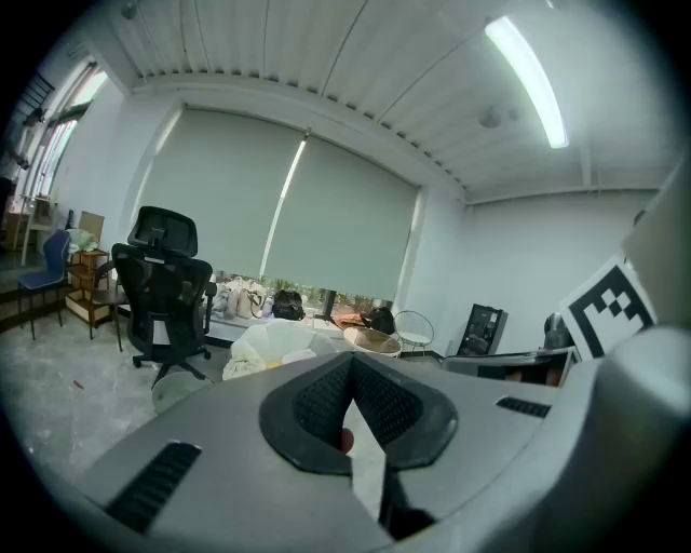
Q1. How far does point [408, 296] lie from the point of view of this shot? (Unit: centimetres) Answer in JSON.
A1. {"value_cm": 209.9}

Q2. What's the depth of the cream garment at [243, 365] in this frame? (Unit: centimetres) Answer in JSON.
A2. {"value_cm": 82.1}

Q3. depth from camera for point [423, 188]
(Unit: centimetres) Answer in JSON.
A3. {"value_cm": 220.4}

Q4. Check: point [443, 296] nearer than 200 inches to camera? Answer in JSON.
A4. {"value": true}

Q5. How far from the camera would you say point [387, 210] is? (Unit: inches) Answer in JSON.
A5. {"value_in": 82.2}

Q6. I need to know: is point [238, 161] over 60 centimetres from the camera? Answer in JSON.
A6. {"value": true}

